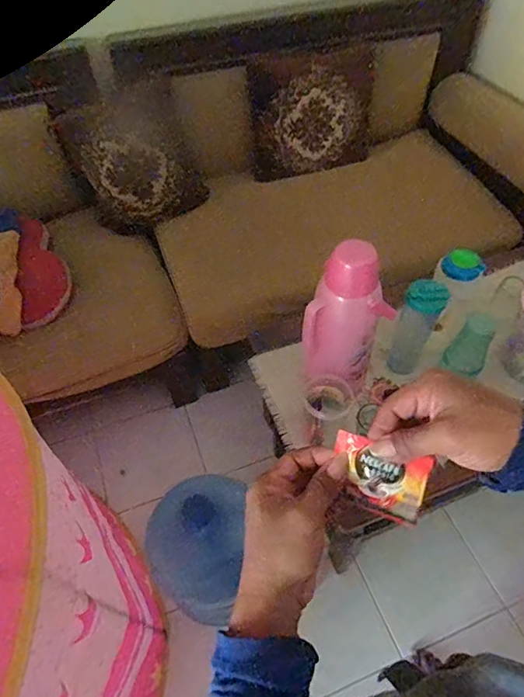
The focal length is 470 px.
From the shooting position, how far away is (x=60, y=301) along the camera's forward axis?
1321 millimetres

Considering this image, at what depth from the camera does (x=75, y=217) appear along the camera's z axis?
52.03 inches

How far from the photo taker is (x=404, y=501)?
35.4 cm

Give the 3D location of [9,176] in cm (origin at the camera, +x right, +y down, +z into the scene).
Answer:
(-70.7, -48.2, 131.1)

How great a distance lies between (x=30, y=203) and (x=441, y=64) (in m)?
1.390

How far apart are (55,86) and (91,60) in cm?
12.4

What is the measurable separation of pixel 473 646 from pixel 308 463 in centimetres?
97.3

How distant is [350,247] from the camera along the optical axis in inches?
30.57

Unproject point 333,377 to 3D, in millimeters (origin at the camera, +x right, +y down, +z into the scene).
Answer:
(141, 57, 920)

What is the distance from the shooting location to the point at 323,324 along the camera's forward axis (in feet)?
2.889

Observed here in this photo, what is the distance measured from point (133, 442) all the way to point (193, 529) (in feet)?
1.699

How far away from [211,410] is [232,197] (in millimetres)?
696

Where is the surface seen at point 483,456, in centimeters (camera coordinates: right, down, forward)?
(14.7, 7.2, 31.1)

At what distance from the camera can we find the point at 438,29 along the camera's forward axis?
1.501 meters

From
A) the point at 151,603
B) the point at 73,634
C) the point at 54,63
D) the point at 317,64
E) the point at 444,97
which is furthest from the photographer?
the point at 444,97

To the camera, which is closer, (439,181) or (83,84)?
(83,84)

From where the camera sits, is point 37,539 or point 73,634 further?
point 73,634

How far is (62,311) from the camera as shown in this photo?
132.9 centimetres

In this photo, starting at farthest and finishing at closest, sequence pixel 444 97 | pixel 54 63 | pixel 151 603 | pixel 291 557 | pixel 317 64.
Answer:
pixel 444 97, pixel 317 64, pixel 54 63, pixel 151 603, pixel 291 557

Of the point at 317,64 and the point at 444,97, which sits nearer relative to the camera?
the point at 317,64

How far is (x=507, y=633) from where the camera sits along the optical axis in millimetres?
1048

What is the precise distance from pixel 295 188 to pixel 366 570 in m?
1.140

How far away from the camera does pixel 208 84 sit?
139.2 cm
